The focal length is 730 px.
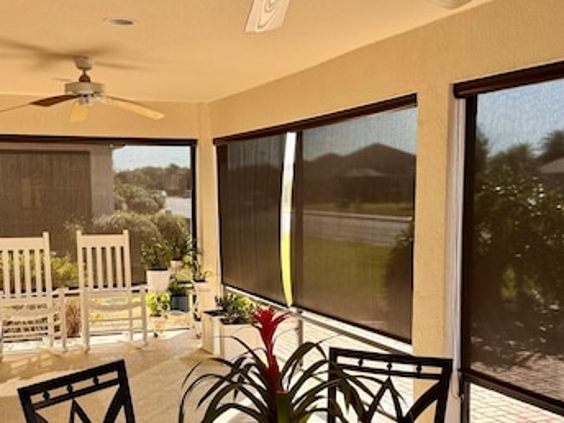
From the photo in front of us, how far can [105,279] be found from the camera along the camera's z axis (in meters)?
6.93

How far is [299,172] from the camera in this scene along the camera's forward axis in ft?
18.7

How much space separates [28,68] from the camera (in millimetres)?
5058

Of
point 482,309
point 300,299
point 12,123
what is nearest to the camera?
point 482,309

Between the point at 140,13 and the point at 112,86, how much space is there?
253 cm

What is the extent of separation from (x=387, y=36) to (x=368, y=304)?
168 centimetres

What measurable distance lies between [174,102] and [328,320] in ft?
9.91

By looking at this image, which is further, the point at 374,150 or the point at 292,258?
the point at 292,258

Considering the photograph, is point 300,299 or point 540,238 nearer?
point 540,238

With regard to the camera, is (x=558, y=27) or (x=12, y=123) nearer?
(x=558, y=27)

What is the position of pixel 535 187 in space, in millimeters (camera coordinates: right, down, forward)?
(1177, -106, 3458)

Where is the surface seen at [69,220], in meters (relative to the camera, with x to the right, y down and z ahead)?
(-2.10, 0.09, 7.14)

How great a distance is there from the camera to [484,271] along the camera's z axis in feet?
12.3

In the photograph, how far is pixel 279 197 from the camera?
600 cm

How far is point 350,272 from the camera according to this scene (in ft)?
16.4

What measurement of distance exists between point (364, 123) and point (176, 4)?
1.73 meters

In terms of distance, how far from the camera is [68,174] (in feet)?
23.4

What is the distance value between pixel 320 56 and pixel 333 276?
1.52 metres

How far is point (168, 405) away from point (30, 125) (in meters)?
3.21

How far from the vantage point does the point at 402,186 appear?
4386 mm

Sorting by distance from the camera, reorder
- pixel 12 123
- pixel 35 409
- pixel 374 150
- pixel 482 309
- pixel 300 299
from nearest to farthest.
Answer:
1. pixel 35 409
2. pixel 482 309
3. pixel 374 150
4. pixel 300 299
5. pixel 12 123

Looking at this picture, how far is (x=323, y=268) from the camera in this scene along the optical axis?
5.36 m

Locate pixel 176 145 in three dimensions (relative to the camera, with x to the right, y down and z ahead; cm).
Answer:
(-109, -67, 747)
